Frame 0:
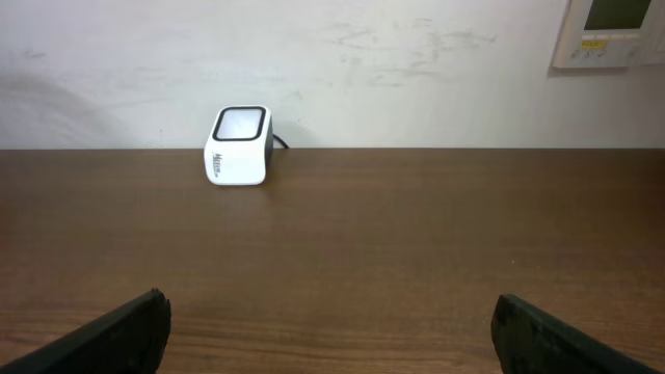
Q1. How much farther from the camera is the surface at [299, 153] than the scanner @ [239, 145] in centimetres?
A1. Approx. 12.4 centimetres

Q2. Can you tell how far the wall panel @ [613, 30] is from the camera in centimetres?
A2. Approx. 50.0 centimetres

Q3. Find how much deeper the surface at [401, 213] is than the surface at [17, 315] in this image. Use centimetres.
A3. Approx. 12.9 centimetres

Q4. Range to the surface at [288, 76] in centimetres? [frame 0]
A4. Approx. 57.3 centimetres

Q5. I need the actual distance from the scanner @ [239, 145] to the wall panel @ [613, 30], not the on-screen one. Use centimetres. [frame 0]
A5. Approx. 58.2 centimetres

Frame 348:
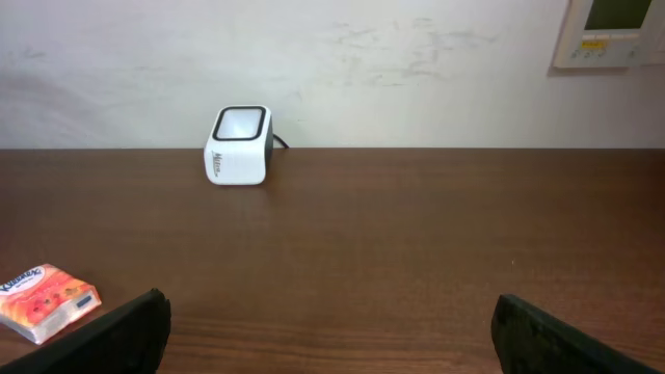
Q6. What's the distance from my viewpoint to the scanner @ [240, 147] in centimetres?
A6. Approx. 48.6 centimetres

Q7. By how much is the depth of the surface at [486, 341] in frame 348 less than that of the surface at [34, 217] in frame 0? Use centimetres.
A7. 17.6 centimetres

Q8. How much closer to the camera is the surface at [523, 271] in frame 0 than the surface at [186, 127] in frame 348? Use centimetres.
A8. 28.8 centimetres

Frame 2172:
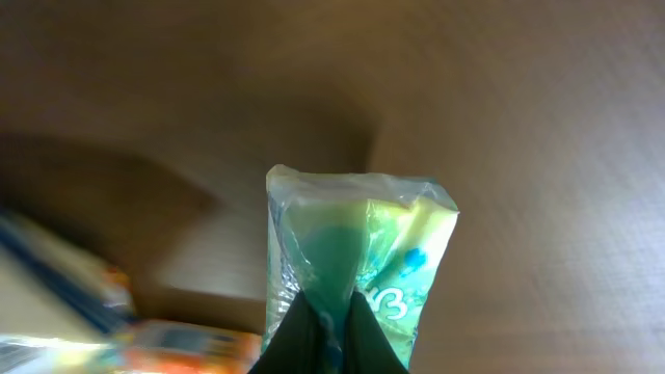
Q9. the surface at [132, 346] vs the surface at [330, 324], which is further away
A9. The surface at [132, 346]

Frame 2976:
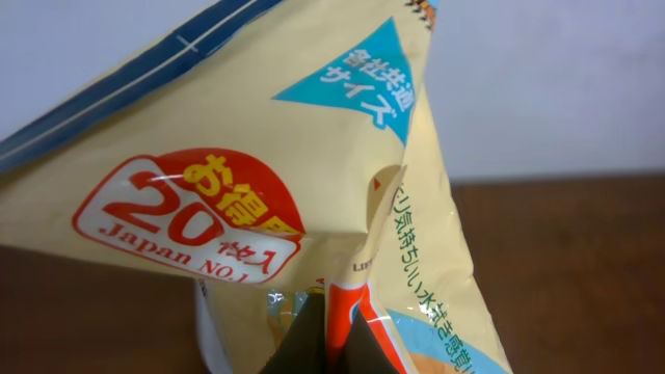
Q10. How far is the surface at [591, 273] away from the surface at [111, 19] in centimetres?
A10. Approx. 39.6 centimetres

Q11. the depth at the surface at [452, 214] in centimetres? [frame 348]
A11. Approx. 43.2 centimetres

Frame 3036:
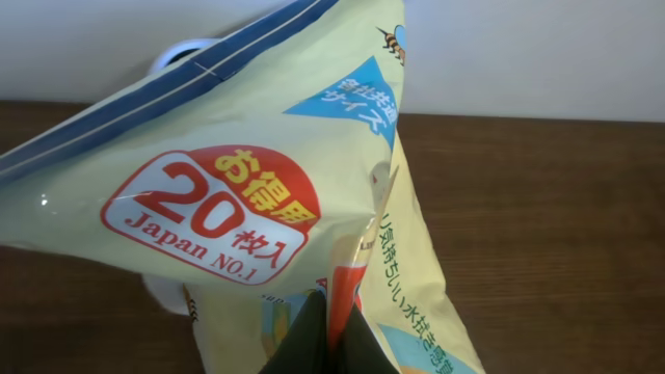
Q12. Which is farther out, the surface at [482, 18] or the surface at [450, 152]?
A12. The surface at [450, 152]

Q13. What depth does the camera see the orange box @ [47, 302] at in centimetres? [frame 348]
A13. Approx. 28.4 centimetres

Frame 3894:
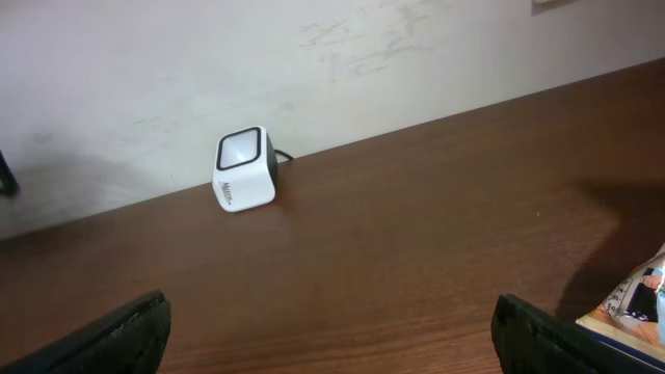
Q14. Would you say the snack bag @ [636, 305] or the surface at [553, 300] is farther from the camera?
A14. The surface at [553, 300]

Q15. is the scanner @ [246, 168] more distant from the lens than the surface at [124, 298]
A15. Yes

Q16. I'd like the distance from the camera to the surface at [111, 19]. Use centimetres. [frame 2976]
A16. Approx. 18.0 centimetres

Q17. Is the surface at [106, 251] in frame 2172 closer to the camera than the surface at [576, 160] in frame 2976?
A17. Yes

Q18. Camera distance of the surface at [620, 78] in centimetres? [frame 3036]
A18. Approx. 25.2 centimetres

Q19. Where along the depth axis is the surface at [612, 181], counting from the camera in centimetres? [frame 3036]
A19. Approx. 26.2 centimetres

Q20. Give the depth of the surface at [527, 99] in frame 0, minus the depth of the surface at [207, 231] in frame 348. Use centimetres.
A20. 15.6 centimetres

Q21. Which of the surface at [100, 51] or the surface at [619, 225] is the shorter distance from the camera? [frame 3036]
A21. The surface at [100, 51]

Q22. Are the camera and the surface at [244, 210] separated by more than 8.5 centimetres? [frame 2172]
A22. Yes

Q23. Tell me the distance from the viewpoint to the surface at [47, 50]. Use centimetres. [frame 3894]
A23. Approx. 54.7 centimetres

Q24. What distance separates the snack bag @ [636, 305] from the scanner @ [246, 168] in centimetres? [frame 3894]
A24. Approx. 43.6 centimetres

